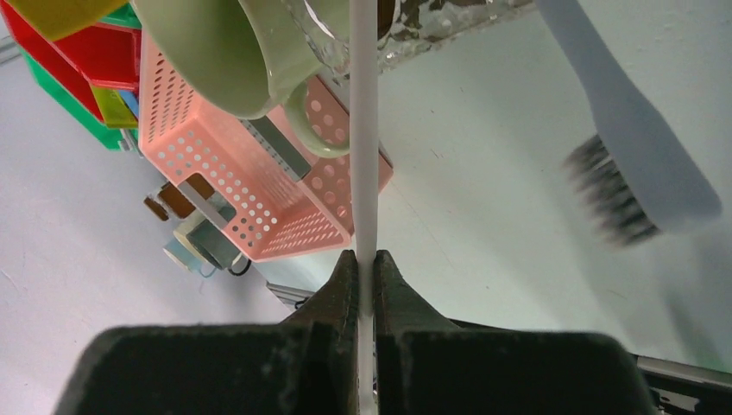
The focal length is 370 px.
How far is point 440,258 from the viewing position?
394 millimetres

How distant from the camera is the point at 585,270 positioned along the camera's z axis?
0.279 meters

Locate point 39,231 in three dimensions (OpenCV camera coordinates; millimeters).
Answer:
(-667, 45, 743)

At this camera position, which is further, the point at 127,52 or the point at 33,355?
the point at 33,355

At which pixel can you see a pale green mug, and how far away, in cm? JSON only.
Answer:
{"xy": [224, 51], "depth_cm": 19.5}

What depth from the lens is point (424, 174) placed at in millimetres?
312

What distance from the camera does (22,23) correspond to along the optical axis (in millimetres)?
459

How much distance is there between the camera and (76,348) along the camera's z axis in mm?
763

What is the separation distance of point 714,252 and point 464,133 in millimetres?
158

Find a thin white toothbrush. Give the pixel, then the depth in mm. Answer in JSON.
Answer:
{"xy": [362, 129], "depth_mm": 108}

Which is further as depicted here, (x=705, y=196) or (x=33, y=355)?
(x=33, y=355)

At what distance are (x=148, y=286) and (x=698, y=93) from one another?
3.184 feet

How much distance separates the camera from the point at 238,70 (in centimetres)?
19.2

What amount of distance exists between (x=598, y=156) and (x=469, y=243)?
0.501 ft

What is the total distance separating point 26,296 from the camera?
72.5 centimetres

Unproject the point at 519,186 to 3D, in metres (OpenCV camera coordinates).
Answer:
(0.105, -0.016, 0.259)

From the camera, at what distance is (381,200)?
38.2cm

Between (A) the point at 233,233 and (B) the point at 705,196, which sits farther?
(A) the point at 233,233

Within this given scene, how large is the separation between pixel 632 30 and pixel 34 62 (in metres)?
0.716
